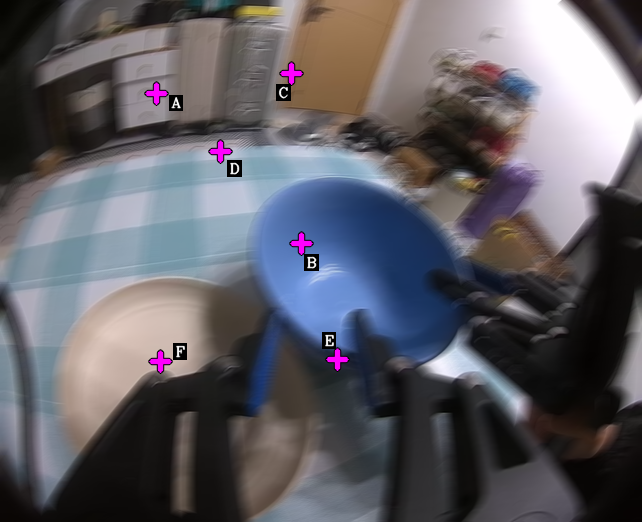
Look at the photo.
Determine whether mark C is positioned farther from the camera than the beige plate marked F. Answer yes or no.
Yes
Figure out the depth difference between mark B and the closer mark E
10.1 centimeters
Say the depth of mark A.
124.6 centimeters
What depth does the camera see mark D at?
48.1 centimeters
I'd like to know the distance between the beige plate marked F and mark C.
276.0 centimeters
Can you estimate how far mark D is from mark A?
154.5 centimeters
